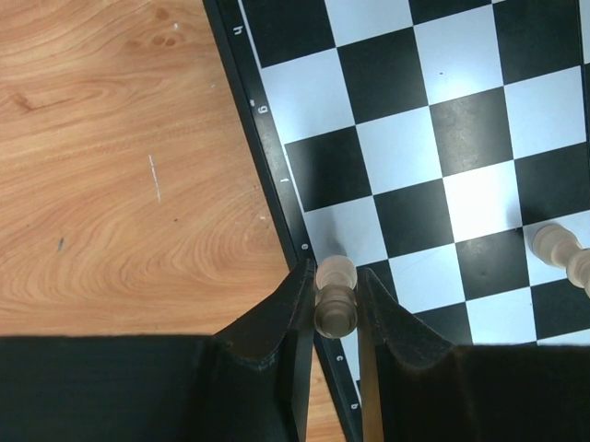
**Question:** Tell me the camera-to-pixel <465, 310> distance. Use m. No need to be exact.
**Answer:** 0.19m.

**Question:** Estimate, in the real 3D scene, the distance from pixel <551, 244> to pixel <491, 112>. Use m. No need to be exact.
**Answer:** 0.06m.

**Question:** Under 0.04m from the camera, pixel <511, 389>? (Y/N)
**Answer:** Y.

